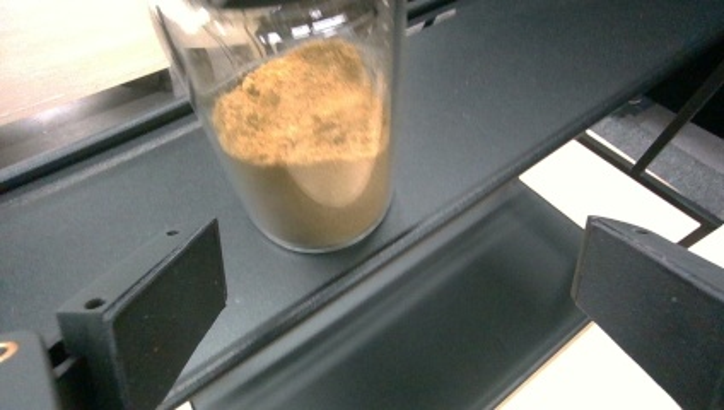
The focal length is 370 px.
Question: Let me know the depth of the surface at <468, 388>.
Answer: 14.4 inches.

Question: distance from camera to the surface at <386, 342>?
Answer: 15.6 inches.

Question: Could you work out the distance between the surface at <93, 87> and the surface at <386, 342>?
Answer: 58.4 inches.

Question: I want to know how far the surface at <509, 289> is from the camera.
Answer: 16.8 inches.

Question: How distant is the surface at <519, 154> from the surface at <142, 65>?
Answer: 63.1 inches.

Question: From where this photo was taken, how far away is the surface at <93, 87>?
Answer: 52.4 inches.

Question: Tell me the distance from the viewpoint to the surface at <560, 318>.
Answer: 15.9 inches.

